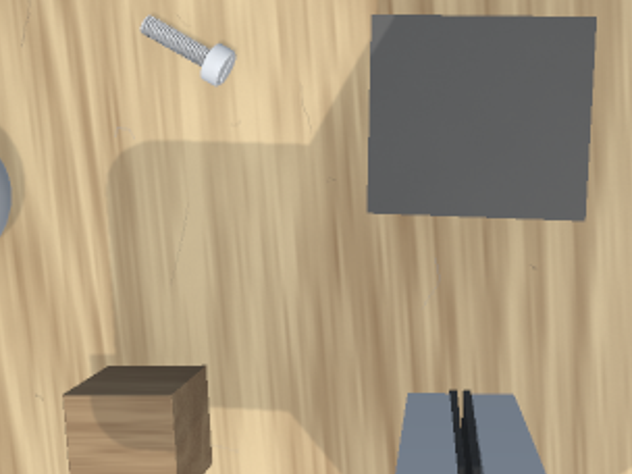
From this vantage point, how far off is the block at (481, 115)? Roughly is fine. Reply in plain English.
From where the picture was taken, the block at (481, 115) is about 8 inches away.
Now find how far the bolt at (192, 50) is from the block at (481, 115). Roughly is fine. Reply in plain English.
The block at (481, 115) and the bolt at (192, 50) are 4 inches apart.
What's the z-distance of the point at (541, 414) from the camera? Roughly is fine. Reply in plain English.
Relative to the camera, the point at (541, 414) sits at a depth of 10 inches.
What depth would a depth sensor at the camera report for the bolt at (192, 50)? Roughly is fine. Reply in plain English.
The bolt at (192, 50) has a depth from the camera of 10 inches.
